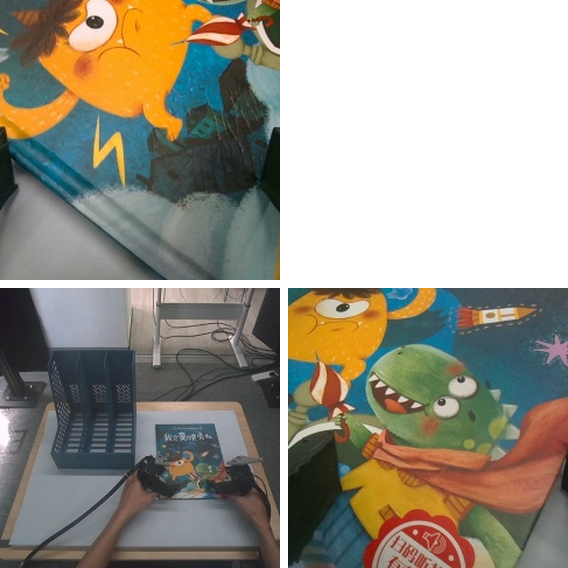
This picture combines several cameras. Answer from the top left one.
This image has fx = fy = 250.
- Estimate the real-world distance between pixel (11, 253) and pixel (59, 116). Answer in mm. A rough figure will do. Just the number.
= 53
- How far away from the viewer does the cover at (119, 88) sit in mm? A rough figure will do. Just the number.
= 109
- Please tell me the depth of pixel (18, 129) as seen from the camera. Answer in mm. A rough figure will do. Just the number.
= 95
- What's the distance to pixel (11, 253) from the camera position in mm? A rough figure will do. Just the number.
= 85
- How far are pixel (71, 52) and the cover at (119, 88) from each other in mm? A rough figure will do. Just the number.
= 28
